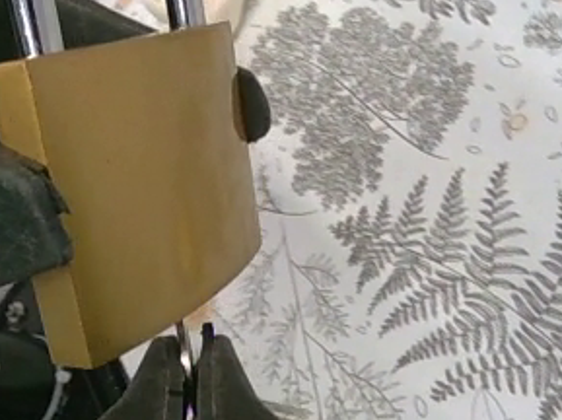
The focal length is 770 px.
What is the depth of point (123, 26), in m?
0.16
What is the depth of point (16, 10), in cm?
9.9
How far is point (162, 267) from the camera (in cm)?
12.1
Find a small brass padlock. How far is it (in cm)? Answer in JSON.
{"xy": [133, 123], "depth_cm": 11.3}
